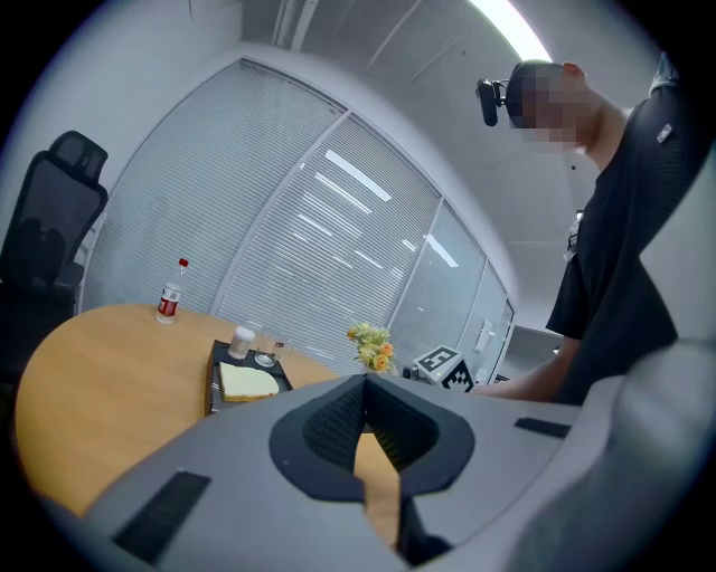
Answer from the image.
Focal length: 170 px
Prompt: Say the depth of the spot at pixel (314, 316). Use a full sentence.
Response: The spot at pixel (314, 316) is at a depth of 40 inches.

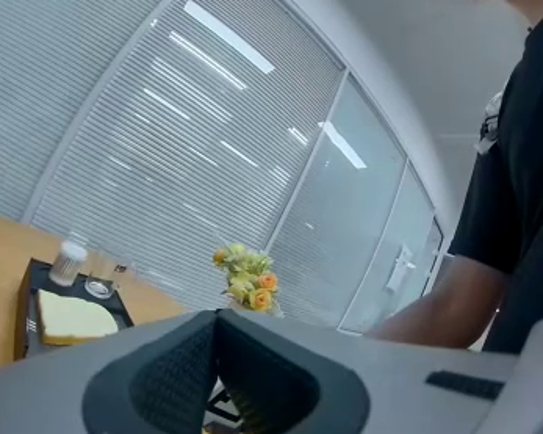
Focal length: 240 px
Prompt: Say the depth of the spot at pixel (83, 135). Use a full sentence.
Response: The spot at pixel (83, 135) is at a depth of 27 inches.

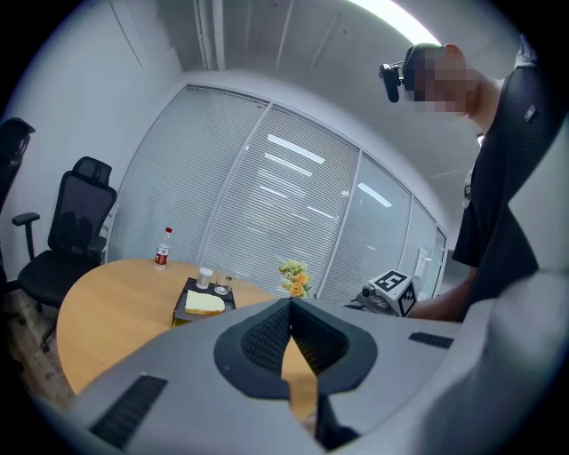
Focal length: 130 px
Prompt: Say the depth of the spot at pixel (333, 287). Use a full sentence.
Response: The spot at pixel (333, 287) is at a depth of 48 inches.

